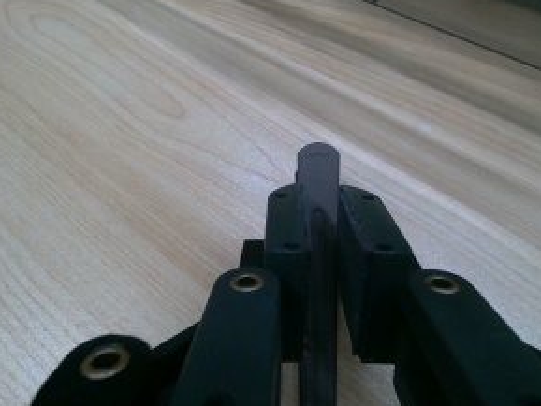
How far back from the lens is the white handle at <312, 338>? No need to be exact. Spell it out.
can't see any white handle
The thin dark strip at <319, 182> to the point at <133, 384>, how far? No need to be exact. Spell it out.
six centimetres
